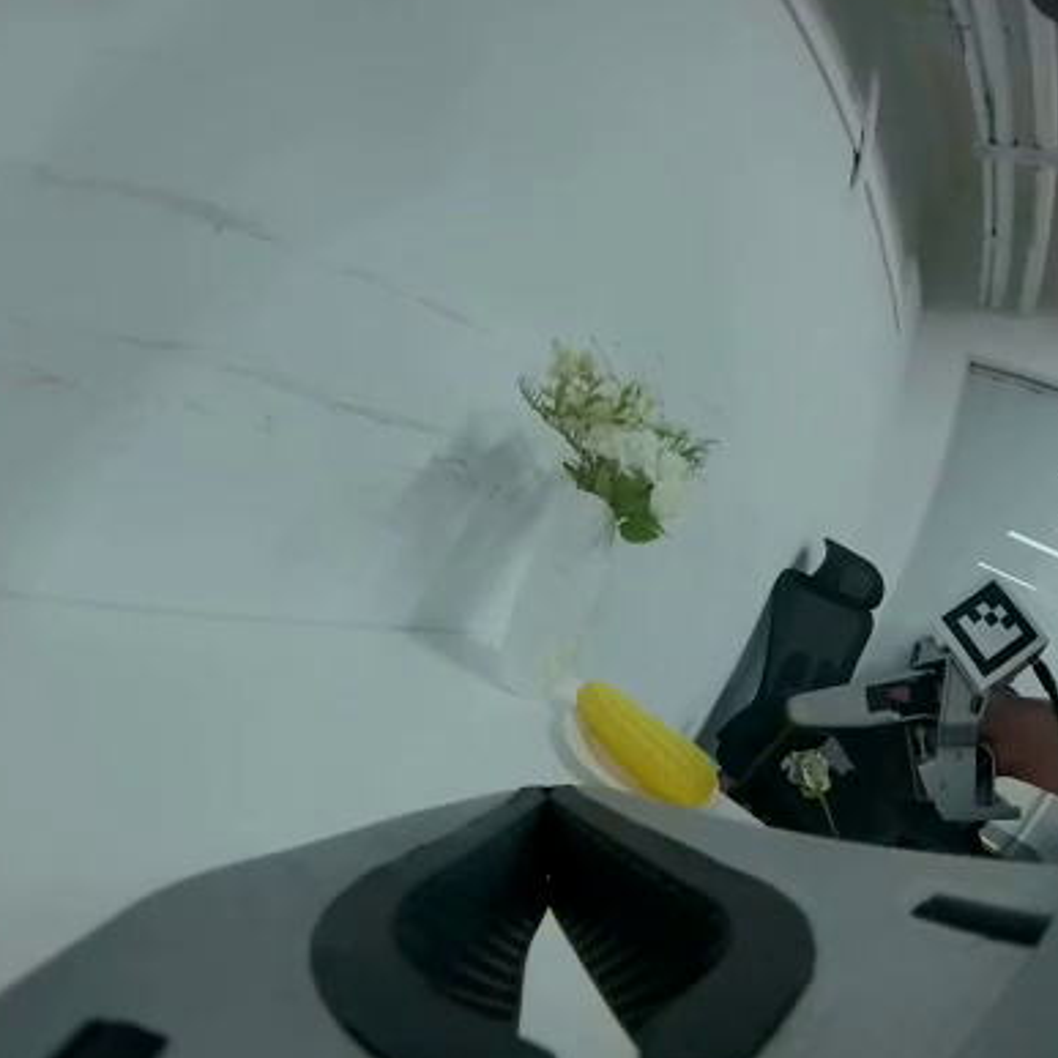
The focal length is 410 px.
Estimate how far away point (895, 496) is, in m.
1.59
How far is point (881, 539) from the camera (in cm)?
164.0
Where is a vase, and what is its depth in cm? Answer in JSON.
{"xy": [567, 559], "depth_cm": 36.8}
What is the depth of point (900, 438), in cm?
155.9
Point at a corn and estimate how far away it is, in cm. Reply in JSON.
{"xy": [657, 758], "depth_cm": 31.0}
